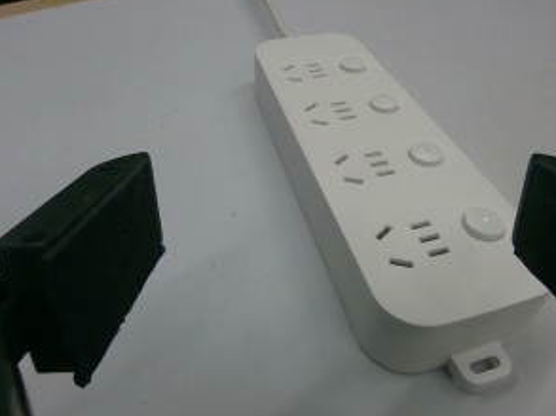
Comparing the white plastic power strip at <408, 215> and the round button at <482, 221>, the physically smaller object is the round button.
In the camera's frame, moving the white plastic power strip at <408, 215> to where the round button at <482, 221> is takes 1 inch to the right, 0 inches down and 0 inches back.
